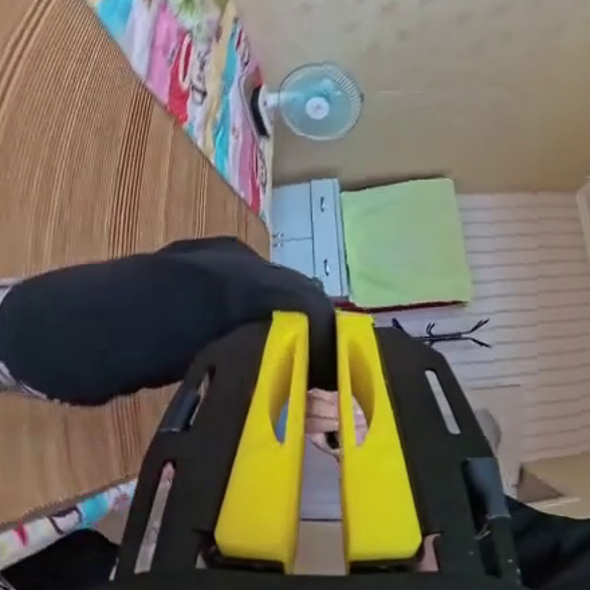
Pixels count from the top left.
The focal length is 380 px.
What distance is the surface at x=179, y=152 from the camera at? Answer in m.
0.97 metres.
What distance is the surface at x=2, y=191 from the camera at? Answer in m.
0.42 metres.
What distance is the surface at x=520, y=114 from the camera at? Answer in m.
1.96 metres.
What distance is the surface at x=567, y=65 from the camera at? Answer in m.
1.48 metres.
